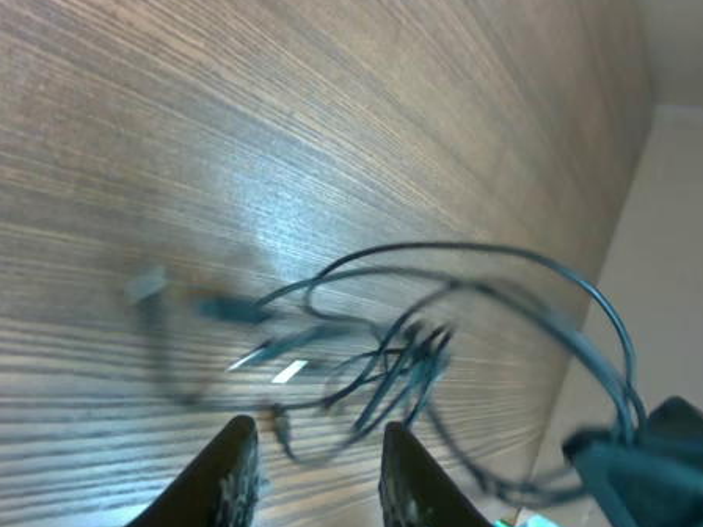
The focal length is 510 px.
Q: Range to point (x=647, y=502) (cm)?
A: 22.9 cm
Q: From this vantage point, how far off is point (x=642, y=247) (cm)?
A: 93.9 cm
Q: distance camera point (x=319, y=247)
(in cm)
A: 33.1 cm
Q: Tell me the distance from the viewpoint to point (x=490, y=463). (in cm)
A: 74.3 cm
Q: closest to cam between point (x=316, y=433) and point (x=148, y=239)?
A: Point (x=148, y=239)
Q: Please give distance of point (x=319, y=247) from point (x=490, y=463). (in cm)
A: 55.5 cm
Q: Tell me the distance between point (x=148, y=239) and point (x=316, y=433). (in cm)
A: 21.6 cm
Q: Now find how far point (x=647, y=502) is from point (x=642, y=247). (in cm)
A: 82.2 cm
